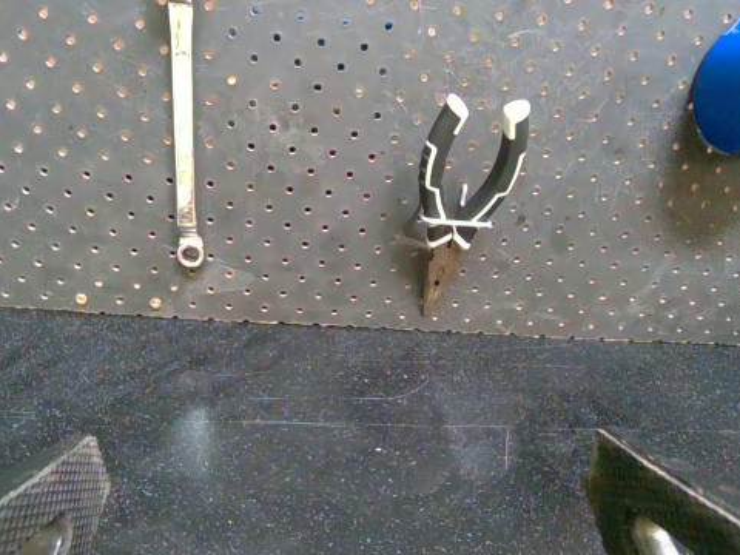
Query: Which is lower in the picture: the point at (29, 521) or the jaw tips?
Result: the point at (29, 521)
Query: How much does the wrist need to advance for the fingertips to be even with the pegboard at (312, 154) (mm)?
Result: 259 millimetres
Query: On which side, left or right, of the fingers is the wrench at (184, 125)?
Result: left
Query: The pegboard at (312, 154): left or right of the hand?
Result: left
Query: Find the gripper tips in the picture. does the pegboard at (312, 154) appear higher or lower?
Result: higher
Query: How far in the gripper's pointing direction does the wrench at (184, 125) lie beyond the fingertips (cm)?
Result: 24.8 centimetres
